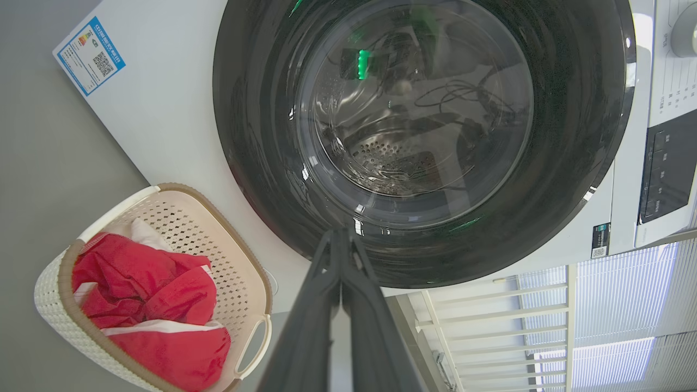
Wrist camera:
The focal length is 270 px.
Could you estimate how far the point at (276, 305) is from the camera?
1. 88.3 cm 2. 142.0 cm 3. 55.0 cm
3
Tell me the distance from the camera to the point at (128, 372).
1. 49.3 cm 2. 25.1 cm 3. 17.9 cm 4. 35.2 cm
2
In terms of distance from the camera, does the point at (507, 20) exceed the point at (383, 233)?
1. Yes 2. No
2
